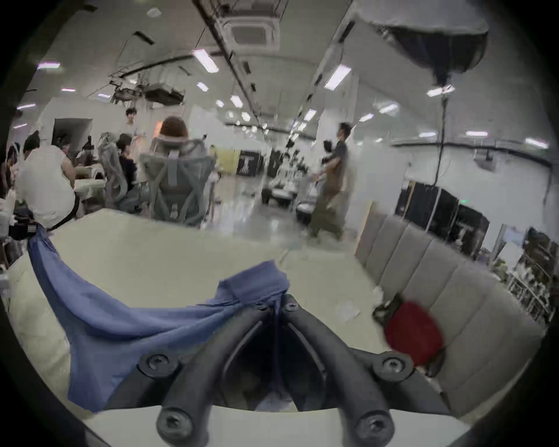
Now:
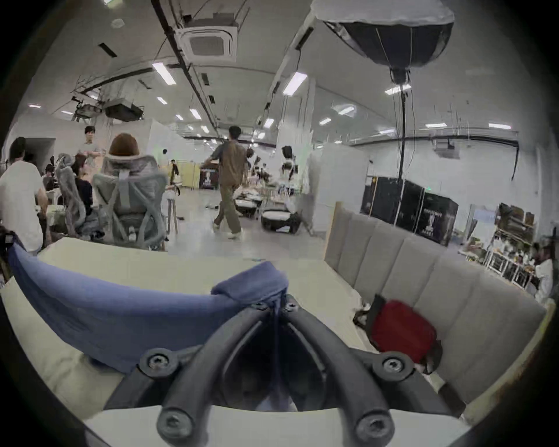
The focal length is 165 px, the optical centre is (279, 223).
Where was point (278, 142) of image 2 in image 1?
[318, 135]
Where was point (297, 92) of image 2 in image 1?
[340, 86]
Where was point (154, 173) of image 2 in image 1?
[203, 155]
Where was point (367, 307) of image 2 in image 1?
[387, 304]
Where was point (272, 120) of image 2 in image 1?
[313, 113]
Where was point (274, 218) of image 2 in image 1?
[308, 211]
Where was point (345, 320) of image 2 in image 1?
[365, 312]
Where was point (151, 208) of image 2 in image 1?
[196, 188]
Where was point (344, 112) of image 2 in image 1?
[386, 110]
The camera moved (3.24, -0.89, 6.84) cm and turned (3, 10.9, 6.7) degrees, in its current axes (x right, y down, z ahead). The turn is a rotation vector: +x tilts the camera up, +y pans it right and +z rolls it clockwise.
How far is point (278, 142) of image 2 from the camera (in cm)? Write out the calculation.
In image 1: (318, 135)
Lens distortion: too large to triangulate
Depth by eye ≈ 529.5 cm
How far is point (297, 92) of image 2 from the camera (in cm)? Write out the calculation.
In image 1: (340, 86)
Lens distortion: too large to triangulate
Depth by eye ≈ 472.5 cm
